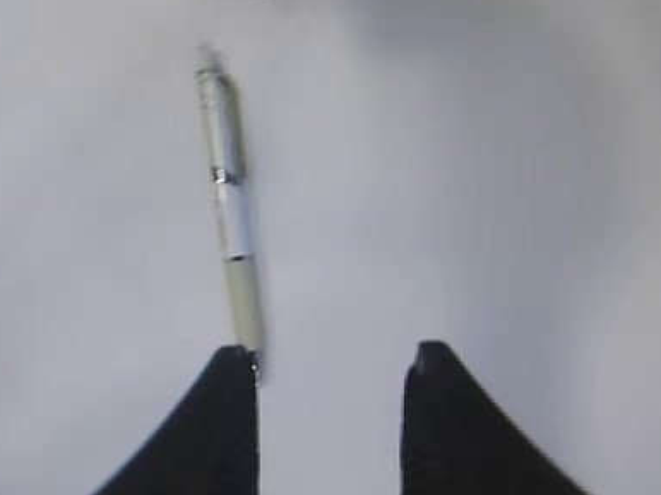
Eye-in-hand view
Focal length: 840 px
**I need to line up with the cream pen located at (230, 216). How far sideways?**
38 millimetres left

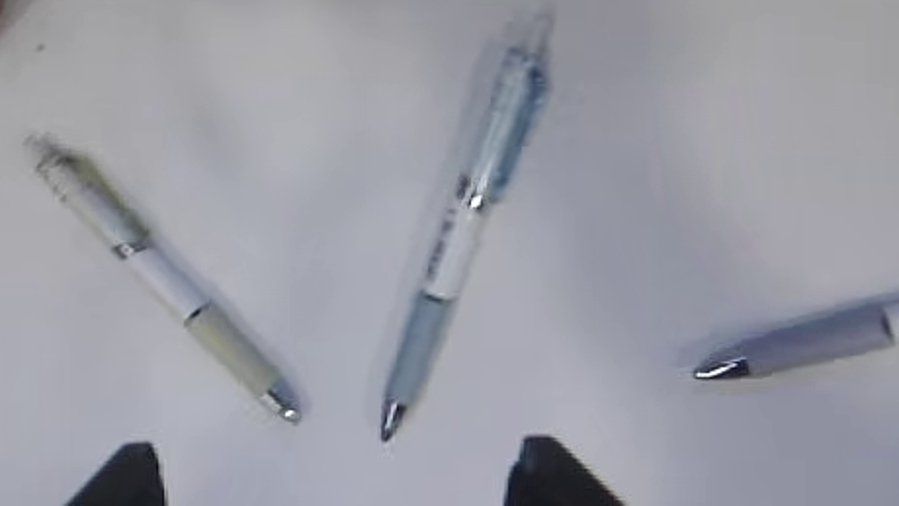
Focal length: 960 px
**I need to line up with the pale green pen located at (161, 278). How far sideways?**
58 millimetres left

